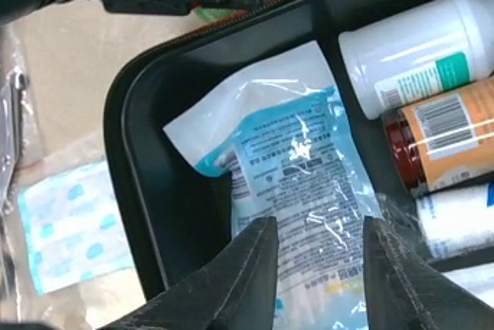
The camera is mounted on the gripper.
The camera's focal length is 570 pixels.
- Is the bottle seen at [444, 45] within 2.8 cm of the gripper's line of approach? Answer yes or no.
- no
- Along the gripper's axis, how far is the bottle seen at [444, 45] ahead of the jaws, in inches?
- 4.8 in
